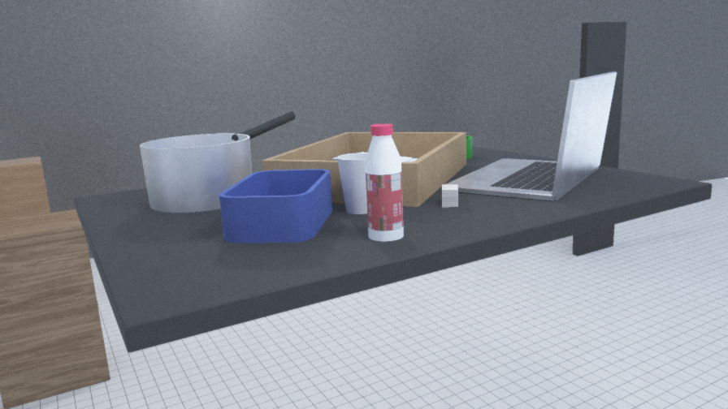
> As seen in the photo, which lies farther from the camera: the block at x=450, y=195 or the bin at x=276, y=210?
block
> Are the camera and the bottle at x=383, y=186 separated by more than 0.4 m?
yes
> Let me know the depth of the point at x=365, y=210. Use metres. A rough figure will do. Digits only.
0.96
